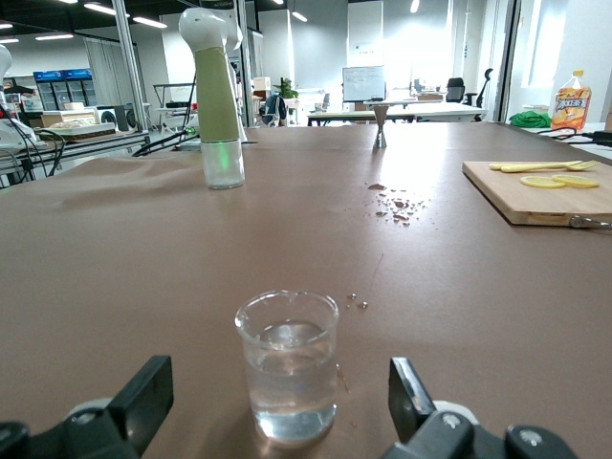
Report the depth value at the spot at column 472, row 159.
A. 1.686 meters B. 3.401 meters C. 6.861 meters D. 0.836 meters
D.

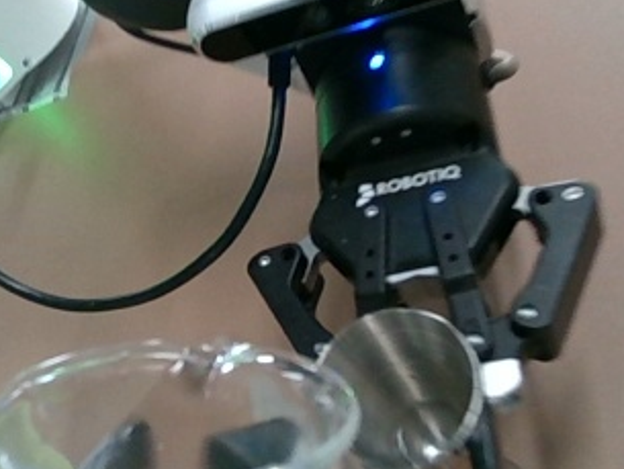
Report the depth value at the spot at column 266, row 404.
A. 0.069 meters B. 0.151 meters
B.

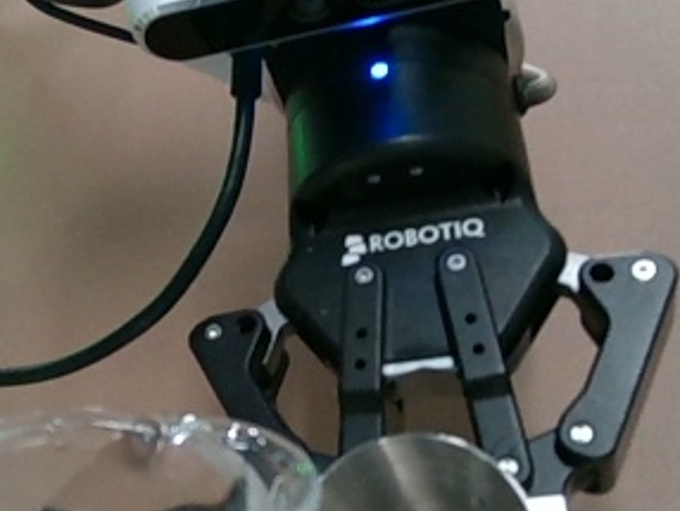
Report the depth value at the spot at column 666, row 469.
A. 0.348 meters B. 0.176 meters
A.

